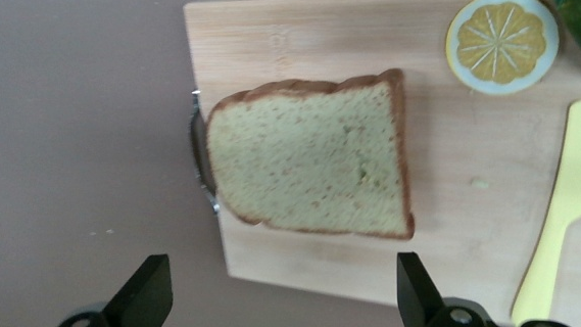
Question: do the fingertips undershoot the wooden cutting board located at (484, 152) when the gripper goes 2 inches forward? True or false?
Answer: True

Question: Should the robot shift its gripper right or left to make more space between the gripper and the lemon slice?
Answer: left

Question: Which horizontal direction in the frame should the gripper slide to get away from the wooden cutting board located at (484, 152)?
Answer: left

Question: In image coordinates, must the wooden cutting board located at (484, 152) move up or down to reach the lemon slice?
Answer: up

